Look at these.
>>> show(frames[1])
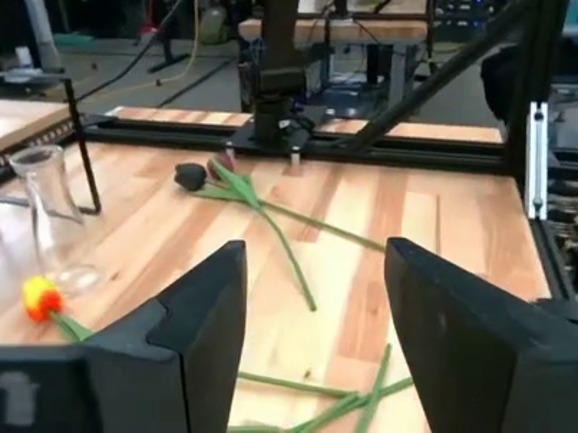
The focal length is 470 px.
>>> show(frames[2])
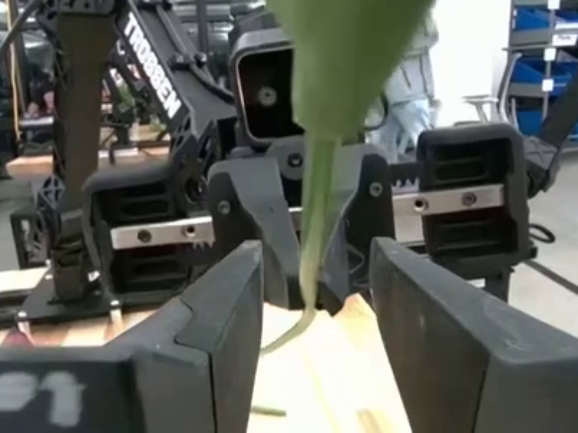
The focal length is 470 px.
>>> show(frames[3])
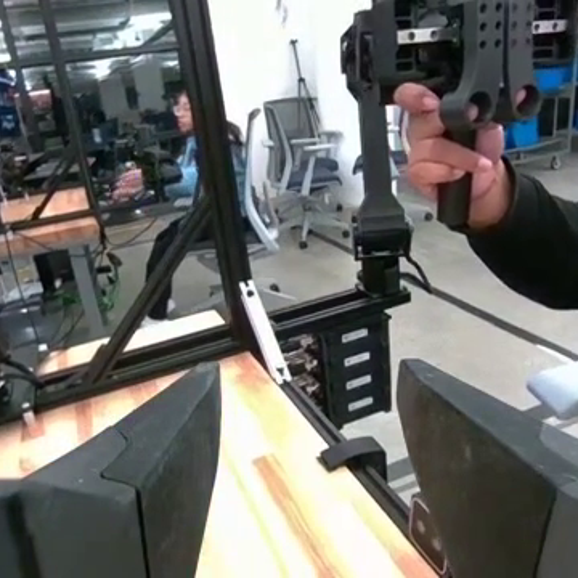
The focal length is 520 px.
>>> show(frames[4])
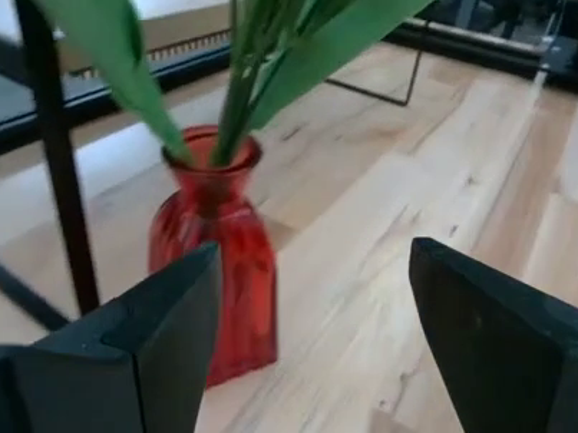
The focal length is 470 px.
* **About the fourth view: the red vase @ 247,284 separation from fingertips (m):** 0.084
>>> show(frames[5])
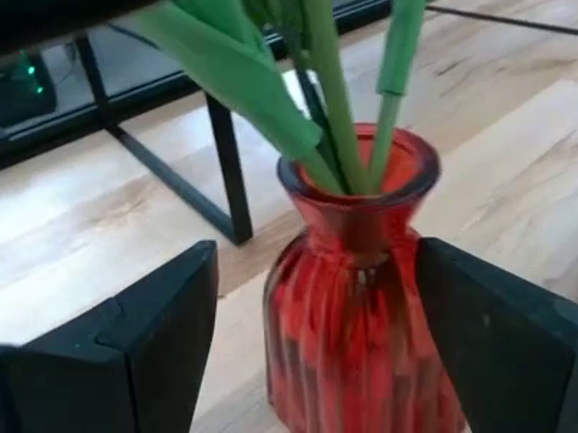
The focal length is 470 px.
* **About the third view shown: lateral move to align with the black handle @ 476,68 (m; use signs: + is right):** 0.117
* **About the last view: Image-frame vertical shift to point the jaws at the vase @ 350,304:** down
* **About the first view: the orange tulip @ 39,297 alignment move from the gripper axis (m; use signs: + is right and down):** -0.226, 0.186
